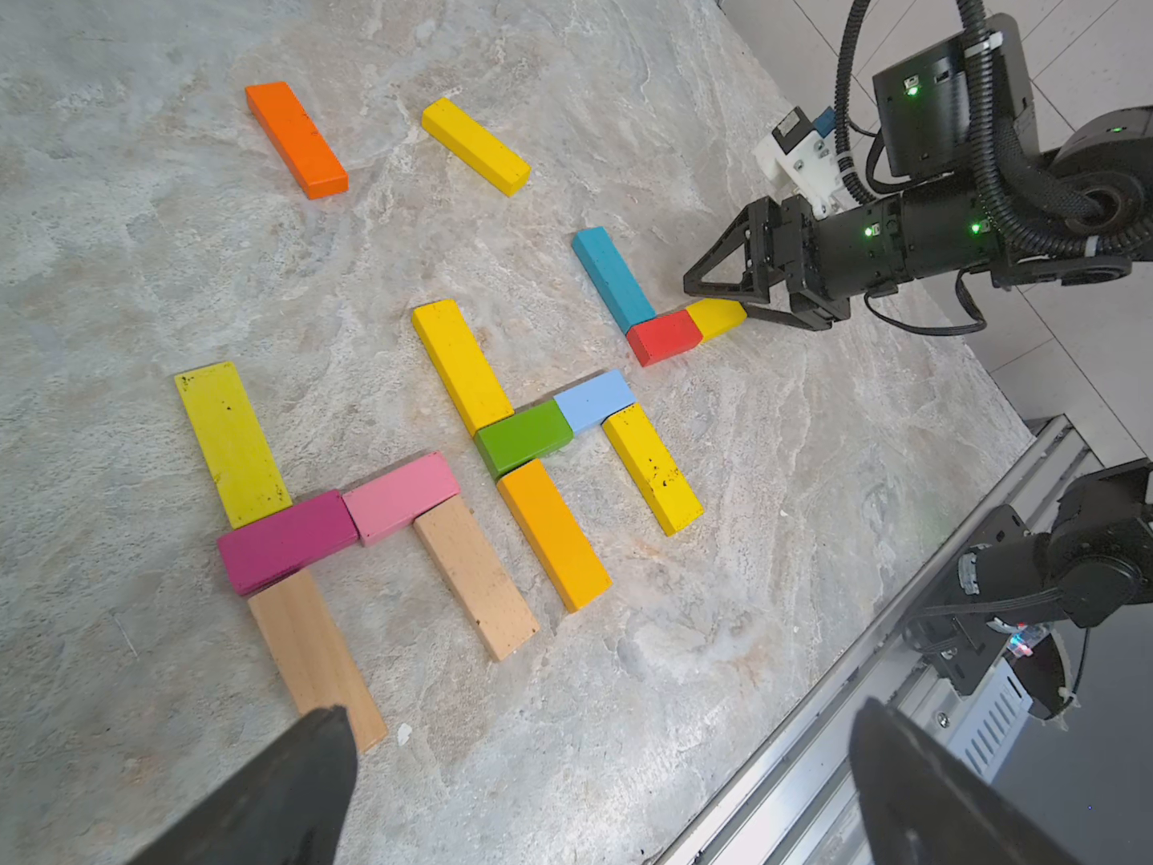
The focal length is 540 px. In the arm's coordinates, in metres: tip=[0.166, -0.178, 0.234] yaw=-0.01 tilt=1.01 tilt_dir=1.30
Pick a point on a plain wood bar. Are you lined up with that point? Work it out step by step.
Plain wood bar: at (310, 649)
Going straight down, the gripper lands at: (440, 723)
Error right in the image ≈ -0.067 m
Error up in the image ≈ 0.030 m
Image right, in the arm's axes = (cos(yaw), sin(yaw)) = (cos(-0.01), sin(-0.01)) = (1.000, -0.010)
Image up, in the arm's axes = (-sin(yaw), cos(yaw)) = (0.010, 1.000)
Move = error right × image right + error up × image up = -0.067 × (1.000, -0.010) + 0.030 × (0.010, 1.000) = (-0.067, 0.031) m
New position = tip + move = (0.166, -0.178) + (-0.067, 0.031) = (0.099, -0.147) m
Distance to move = √((-0.067)² + 0.031²) = 0.074 m
Lined up (within 0.02 m)? 0.074 ≥ 0.02, so no
